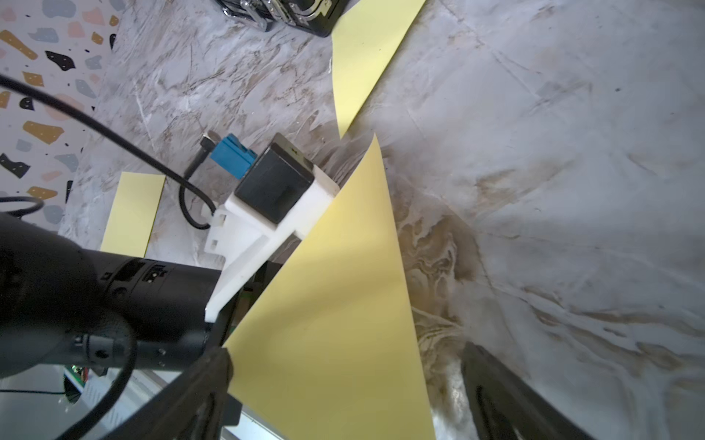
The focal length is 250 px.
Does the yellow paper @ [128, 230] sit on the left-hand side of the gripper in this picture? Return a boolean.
true
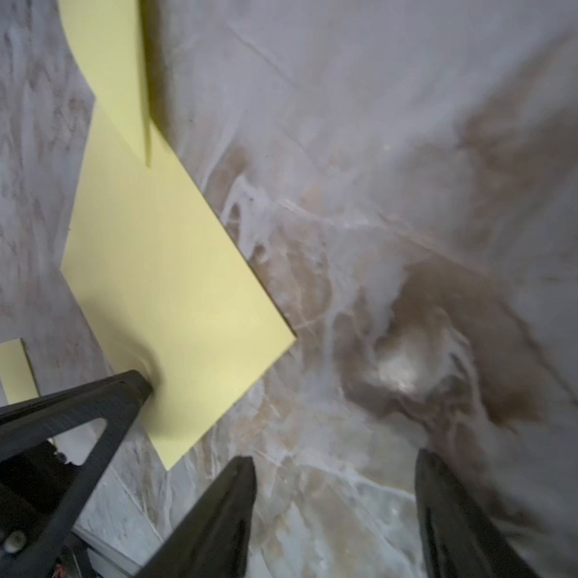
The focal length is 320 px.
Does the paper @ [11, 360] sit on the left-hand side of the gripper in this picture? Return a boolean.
true
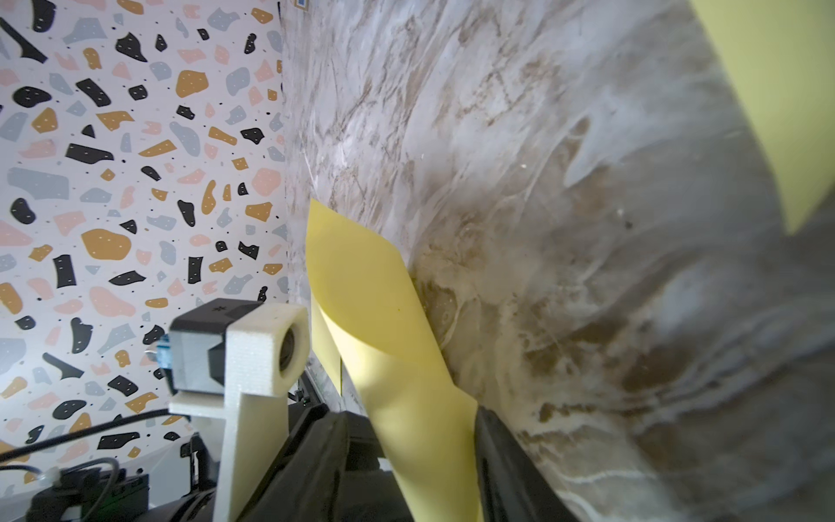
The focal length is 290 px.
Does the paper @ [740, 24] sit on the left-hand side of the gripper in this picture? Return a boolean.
false
